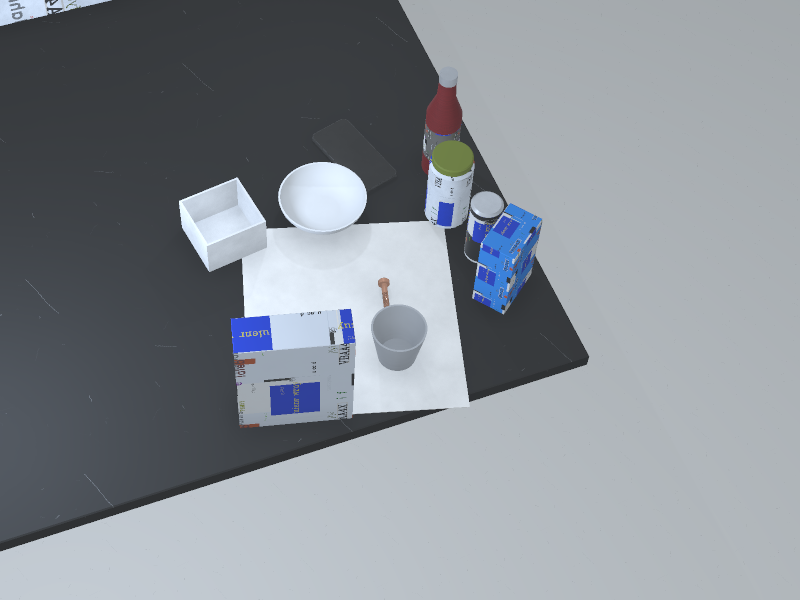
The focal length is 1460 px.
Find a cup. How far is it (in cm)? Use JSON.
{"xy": [398, 335], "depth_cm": 231.4}
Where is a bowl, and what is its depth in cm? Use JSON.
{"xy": [322, 198], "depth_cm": 247.0}
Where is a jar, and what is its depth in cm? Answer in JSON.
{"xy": [449, 184], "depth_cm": 234.7}
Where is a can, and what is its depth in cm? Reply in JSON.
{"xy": [481, 221], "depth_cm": 231.8}
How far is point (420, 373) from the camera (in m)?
2.290
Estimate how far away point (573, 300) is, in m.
3.285
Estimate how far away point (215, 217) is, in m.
2.437
